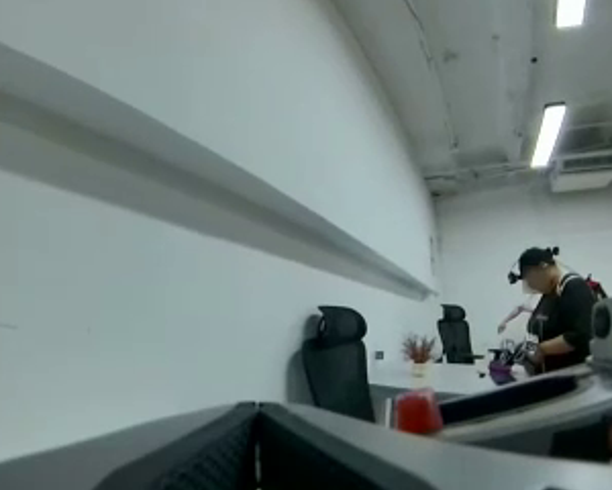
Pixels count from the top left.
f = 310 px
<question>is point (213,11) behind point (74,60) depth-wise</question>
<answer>yes</answer>
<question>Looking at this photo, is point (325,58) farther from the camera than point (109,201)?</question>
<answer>yes</answer>
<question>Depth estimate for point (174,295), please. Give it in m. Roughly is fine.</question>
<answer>0.73 m</answer>
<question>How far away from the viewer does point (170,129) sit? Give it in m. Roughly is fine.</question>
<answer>0.59 m</answer>
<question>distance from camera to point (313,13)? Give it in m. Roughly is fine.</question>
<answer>1.40 m</answer>
